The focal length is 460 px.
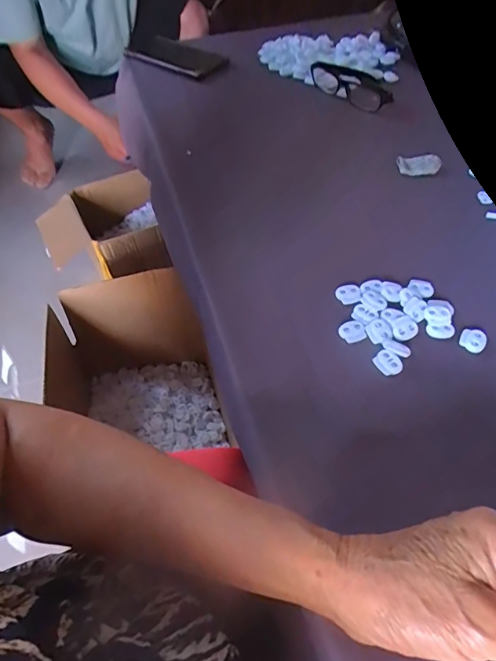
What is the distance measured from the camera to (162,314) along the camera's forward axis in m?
0.84

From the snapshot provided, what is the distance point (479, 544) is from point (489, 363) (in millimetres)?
200

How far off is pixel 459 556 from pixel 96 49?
1518 mm

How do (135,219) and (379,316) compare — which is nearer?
(379,316)

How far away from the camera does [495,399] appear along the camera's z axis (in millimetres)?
354

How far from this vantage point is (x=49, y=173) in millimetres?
1598

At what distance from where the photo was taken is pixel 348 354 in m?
0.38

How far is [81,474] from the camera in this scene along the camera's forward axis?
259 millimetres

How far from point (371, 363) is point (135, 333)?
0.57m

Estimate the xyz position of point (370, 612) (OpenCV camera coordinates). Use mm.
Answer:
(54, 124, 203)

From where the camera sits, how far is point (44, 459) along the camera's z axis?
0.872 feet

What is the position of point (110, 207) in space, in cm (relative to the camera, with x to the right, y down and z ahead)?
(-33.4, -29.8, 111.8)

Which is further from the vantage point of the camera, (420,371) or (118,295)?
(118,295)

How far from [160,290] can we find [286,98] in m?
0.37

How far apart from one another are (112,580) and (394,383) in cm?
24.6

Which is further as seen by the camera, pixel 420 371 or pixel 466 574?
pixel 420 371

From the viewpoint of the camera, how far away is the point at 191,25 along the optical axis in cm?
133.6

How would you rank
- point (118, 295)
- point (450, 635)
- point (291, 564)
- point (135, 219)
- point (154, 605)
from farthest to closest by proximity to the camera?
point (135, 219)
point (118, 295)
point (154, 605)
point (291, 564)
point (450, 635)

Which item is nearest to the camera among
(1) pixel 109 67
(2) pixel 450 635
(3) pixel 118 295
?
(2) pixel 450 635

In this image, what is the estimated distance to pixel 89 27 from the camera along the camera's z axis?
4.109 ft

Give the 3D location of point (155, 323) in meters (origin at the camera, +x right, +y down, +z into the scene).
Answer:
(-0.171, -0.014, 0.847)

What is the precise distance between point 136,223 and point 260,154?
0.54 m

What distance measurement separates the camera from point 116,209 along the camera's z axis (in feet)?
3.71
